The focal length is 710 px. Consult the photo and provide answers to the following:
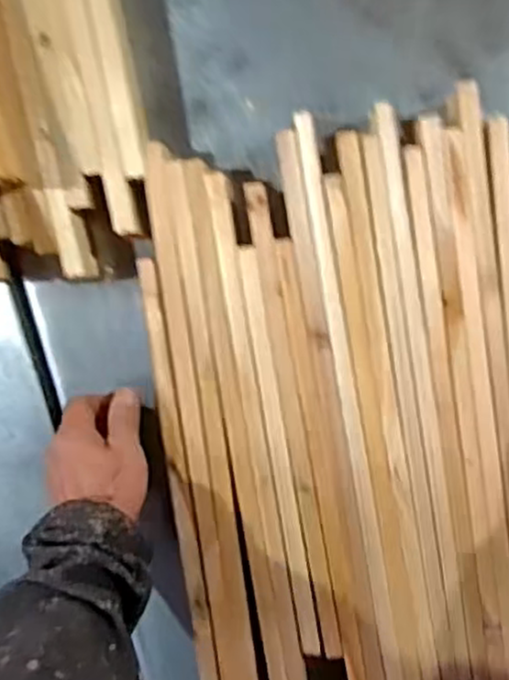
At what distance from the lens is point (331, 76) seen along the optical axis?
2.029 ft

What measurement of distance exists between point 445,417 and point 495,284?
0.382ft

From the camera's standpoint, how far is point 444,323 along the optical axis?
571 mm

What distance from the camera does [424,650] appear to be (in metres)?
0.588

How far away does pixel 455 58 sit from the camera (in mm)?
605

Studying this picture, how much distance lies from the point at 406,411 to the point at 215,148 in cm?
27.6

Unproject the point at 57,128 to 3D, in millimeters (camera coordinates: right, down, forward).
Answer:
(-146, -158, 588)

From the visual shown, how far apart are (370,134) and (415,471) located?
0.906 ft

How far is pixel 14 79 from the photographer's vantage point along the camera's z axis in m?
0.587

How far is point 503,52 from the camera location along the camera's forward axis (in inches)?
23.75

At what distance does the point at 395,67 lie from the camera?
24.14 inches

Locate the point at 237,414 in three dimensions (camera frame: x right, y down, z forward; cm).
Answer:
(-1.1, 6.4, 58.8)

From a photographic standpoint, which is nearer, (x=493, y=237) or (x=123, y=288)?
(x=493, y=237)

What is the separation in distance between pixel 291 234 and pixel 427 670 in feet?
1.302

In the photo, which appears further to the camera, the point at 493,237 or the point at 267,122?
the point at 267,122

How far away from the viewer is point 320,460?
585 millimetres

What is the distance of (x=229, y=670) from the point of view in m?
0.603

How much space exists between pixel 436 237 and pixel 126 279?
26.4cm

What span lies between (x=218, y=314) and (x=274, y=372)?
6.5cm

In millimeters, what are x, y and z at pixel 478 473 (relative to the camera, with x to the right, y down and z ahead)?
(192, 115, 572)
